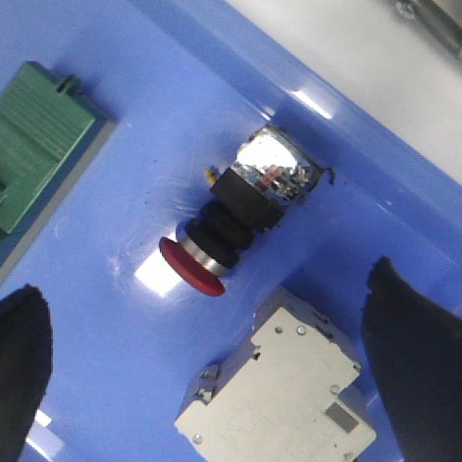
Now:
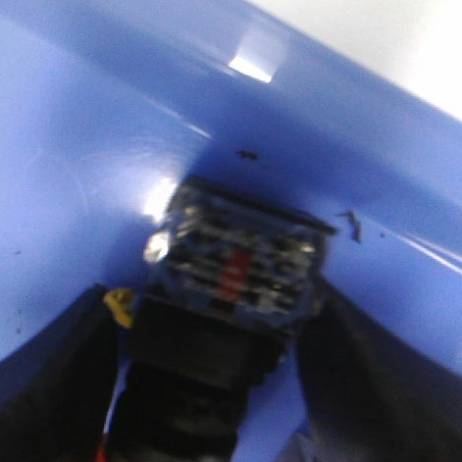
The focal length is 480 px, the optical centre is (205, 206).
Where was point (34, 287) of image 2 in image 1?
[157, 184]
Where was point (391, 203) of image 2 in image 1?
[351, 165]
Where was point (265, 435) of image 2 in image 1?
[265, 285]
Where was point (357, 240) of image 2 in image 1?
[331, 184]
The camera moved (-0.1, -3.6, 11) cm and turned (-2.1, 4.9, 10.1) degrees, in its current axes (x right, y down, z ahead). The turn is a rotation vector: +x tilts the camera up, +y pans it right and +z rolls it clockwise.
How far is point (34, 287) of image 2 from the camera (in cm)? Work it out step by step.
Match in image 1: (157, 184)
Lens distortion: small
Corrected for the turn = (157, 184) rotated by (2.1, -4.9, -10.1) degrees = (110, 179)
Disparity in y = 179 - 287 = -108 px
Pixels from centre = 179 - 206 = -27 px
Depth = (focal length * move down - pixels from centre * move ahead) / disparity = (480 * (-3.6) - (-27) * 11) / (-108) = (-1728 - (-297)) / (-108) = -1431 / (-108) = 13.2 cm
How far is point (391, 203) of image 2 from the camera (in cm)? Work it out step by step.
Match in image 1: (351, 165)
Lens distortion: small
Corrected for the turn = (351, 165) rotated by (2.1, -4.9, -10.1) degrees = (297, 127)
Disparity in x = 297 - 391 = -94 px
Pixels from centre = 297 - 205 = 92 px
Depth = (focal length * move right - pixels from centre * move ahead) / disparity = (480 * (-0.1) - 92 * 11) / (-94) = (-48 - 1012) / (-94) = -1060 / (-94) = 11.3 cm
